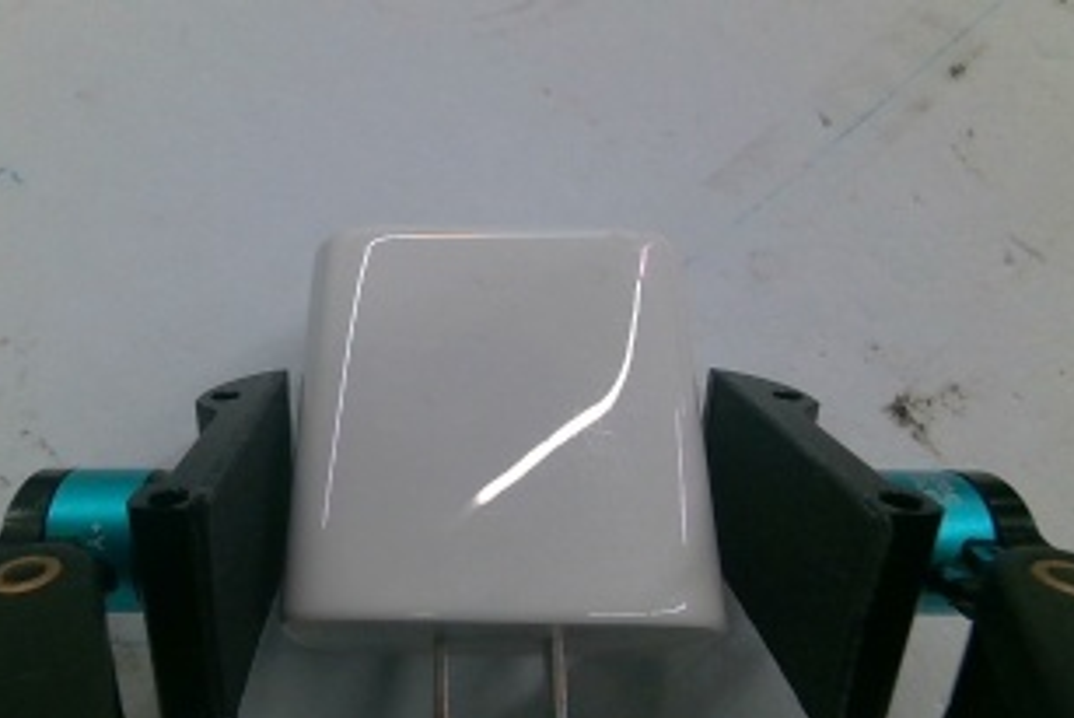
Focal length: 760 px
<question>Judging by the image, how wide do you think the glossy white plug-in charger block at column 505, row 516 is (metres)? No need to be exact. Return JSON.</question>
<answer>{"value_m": 0.04}</answer>
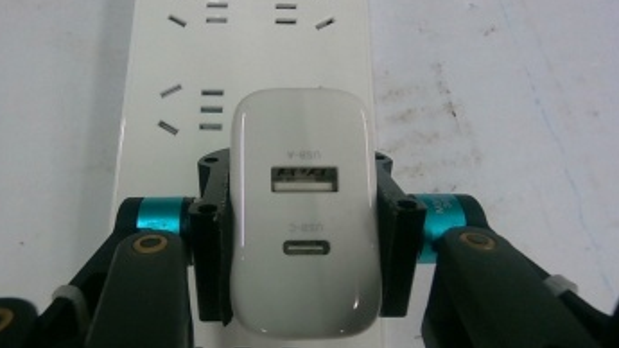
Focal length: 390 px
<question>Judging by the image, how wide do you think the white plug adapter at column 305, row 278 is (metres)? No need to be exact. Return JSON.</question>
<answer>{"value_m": 0.03}</answer>
